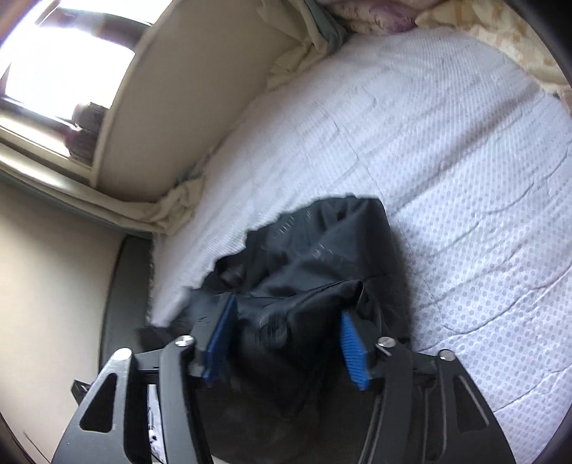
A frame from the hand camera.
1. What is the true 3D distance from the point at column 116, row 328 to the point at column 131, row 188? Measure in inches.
approx. 27.2 inches
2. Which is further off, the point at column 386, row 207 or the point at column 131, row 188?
the point at column 131, row 188
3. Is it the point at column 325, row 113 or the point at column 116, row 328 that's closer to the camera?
the point at column 325, row 113
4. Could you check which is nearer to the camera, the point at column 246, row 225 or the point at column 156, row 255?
the point at column 246, row 225
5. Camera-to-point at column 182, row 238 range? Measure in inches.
approx. 30.3 inches
